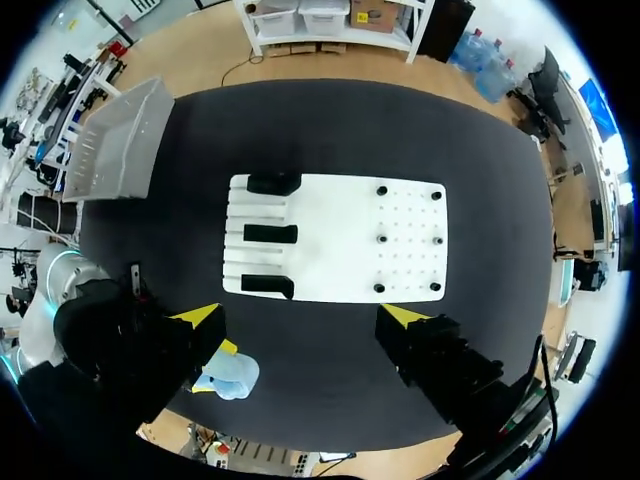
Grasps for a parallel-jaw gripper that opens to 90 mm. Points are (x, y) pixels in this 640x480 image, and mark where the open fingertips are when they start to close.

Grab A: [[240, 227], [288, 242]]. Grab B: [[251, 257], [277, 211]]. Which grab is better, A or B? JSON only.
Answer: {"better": "B", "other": "finger_hits_object"}

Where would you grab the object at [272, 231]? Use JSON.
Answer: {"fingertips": [[272, 251], [274, 217]]}

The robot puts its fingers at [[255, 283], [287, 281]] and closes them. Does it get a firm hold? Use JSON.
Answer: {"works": false, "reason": "too_narrow"}

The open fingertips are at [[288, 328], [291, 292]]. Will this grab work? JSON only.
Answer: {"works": false, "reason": "finger_hits_object"}

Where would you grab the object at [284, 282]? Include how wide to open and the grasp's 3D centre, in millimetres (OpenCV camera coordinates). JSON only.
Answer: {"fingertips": [[270, 298], [272, 265]], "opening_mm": 41, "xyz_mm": [-43, 59, 247]}

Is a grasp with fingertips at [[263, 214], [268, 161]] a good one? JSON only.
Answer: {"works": true}

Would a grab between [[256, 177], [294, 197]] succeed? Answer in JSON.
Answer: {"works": false, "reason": "too_narrow"}

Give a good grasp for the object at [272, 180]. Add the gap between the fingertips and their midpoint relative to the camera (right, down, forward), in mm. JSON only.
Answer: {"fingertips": [[274, 205], [279, 168]], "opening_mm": 48, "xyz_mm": [-38, -58, 254]}

